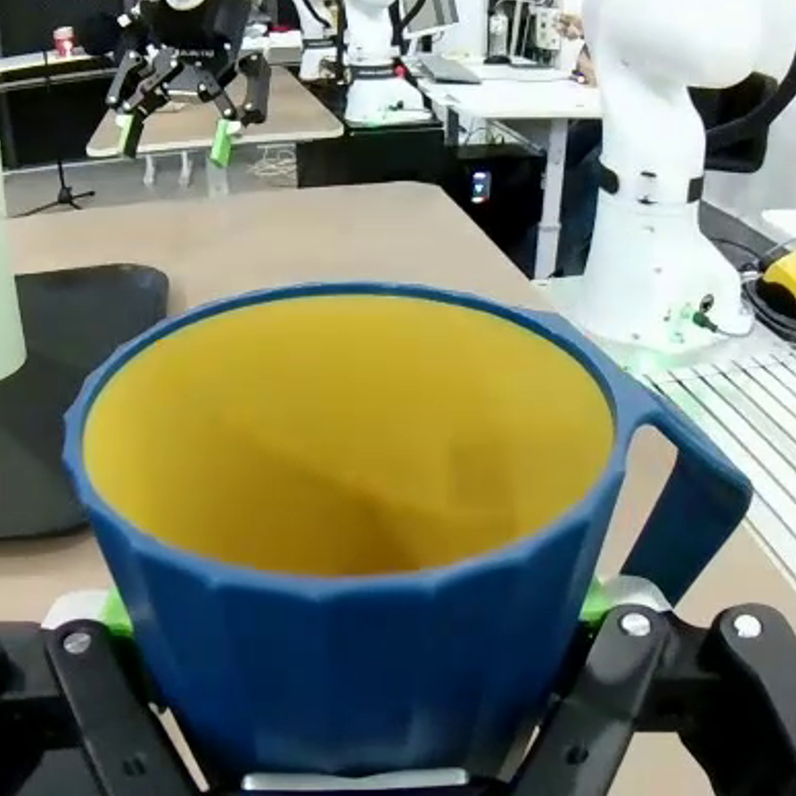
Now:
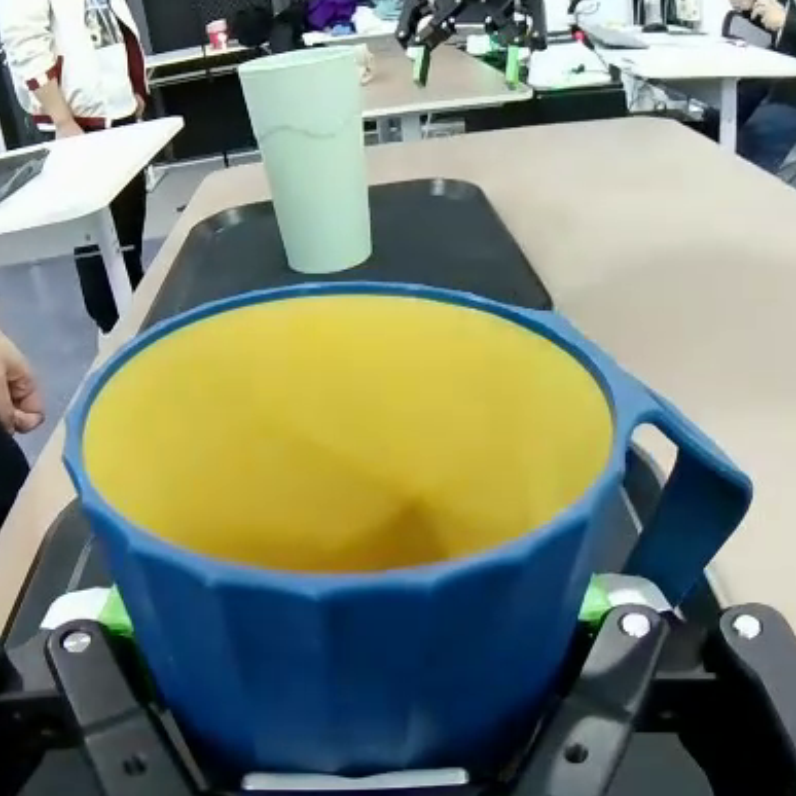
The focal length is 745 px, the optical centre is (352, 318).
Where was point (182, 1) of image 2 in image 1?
[34, 4]
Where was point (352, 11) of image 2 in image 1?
hidden
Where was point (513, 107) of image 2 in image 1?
[324, 144]
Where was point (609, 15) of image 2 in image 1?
[459, 43]
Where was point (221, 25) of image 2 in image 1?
[67, 32]
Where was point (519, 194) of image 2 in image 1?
[218, 285]
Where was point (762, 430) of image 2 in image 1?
hidden
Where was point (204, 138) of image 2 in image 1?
[47, 147]
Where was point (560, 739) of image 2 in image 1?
on the gripper
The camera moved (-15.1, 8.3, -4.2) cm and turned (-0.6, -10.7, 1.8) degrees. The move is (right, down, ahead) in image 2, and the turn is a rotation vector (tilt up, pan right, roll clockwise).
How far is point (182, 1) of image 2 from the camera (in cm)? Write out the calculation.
Same point in image 1: (34, 4)
Lens distortion: too large to triangulate
Depth by eye ≈ 428.9 cm
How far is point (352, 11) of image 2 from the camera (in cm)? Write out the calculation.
Same point in image 1: hidden, so can't triangulate
Depth by eye ≈ 381.5 cm
